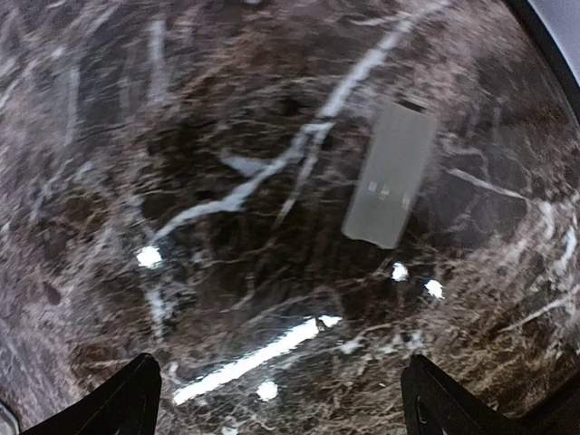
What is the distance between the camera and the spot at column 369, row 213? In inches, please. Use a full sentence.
The spot at column 369, row 213 is at a depth of 4.8 in.
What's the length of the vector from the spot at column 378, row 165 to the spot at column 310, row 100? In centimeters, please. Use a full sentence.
The real-world distance between the spot at column 378, row 165 and the spot at column 310, row 100 is approximately 3.8 cm.
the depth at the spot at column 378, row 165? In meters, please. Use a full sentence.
The z-distance from the camera to the spot at column 378, row 165 is 0.119 m.
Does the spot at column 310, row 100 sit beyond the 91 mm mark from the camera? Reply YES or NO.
YES
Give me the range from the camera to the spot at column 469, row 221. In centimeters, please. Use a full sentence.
The spot at column 469, row 221 lies at roughly 11.9 cm from the camera.
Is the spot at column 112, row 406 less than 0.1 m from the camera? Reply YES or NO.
YES
